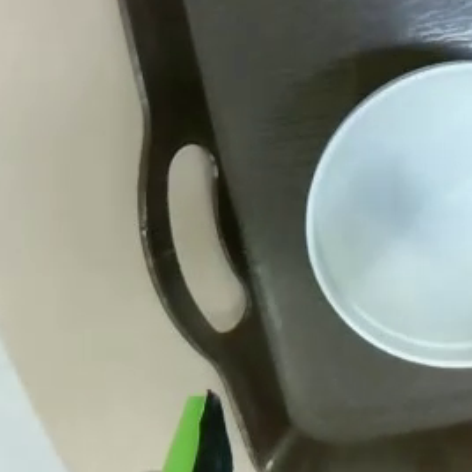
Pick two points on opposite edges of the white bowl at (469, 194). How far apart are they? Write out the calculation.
Physical size ≈ 12.8 cm
Edges: (467, 62), (467, 367)
Size in the image = 367 − 62 = 305 px
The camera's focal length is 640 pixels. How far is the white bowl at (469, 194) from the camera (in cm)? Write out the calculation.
Distance = focal length × physical size / size in the image = 640 × 12.8 / 305 = 26.9 cm
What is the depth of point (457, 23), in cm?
26.0
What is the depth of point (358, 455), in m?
0.317
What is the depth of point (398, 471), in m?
0.316
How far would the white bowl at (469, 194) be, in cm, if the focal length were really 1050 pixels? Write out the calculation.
Distance = focal length × physical size / size in the image = 1050 × 12.8 / 305 = 44.1 cm
